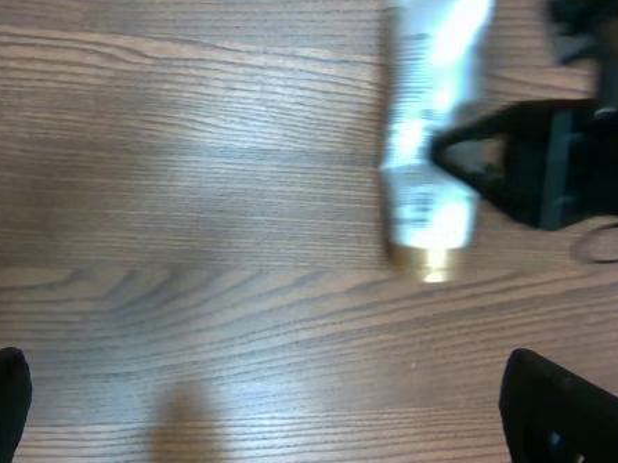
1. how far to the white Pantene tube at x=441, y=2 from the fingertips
12.8 inches.
